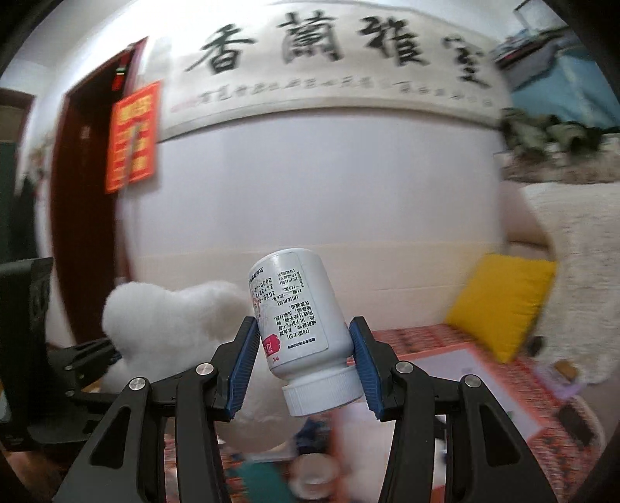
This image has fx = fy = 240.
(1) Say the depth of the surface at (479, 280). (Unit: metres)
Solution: 0.80 metres
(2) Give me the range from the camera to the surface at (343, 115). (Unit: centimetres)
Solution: 80 centimetres
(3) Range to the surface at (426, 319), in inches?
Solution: 36 inches
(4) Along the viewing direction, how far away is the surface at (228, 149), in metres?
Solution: 0.85 metres
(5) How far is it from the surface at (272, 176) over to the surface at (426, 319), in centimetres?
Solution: 85 centimetres
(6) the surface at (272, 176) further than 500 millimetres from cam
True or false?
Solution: true
